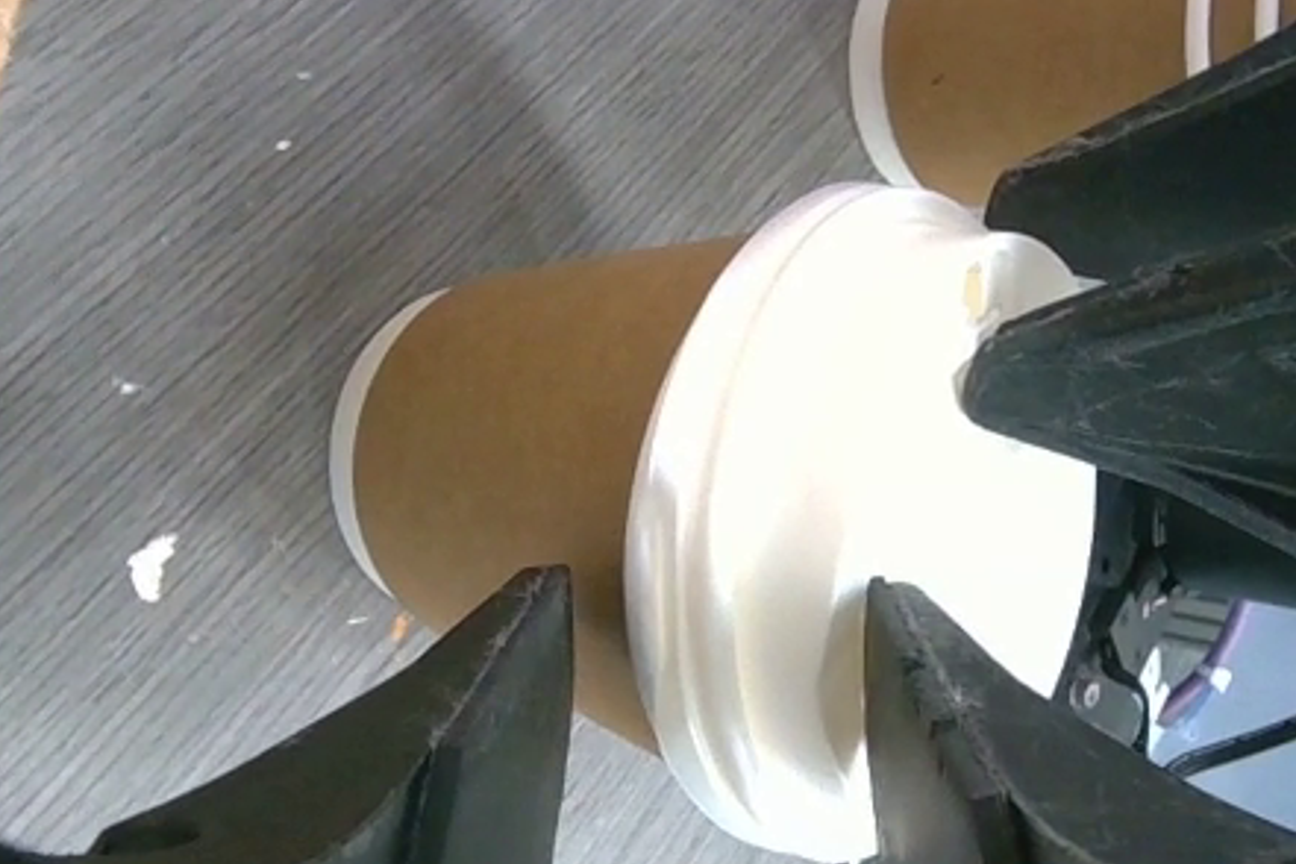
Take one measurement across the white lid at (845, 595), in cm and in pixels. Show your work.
True span: about 8.1 cm
Edges: (794, 854), (927, 192)
Apparent span = sqrt((927 - 794)^2 + (854 - 192)^2) = 675 px
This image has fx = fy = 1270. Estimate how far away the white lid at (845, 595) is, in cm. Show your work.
Distance from the camera = focal length * true span / apparent span = 1270 * 8.1 / 675 = 15.2 cm
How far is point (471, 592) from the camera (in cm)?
17.6
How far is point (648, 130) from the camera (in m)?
0.255
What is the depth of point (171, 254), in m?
0.187
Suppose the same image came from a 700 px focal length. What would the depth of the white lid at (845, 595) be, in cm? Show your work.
Distance from the camera = focal length * true span / apparent span = 700 * 8.1 / 675 = 8.4 cm
